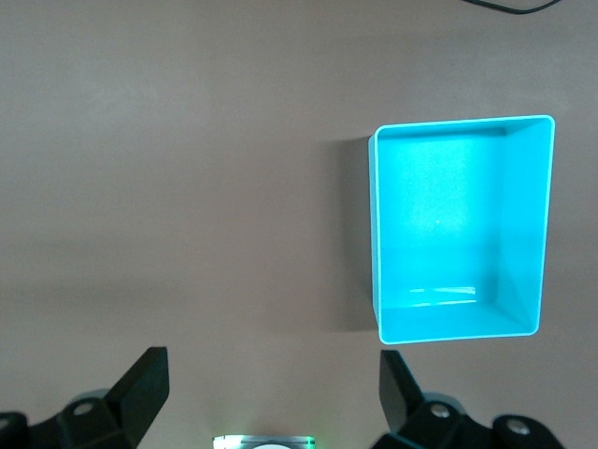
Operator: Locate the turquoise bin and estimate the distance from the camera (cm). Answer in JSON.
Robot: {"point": [527, 224], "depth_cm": 54}
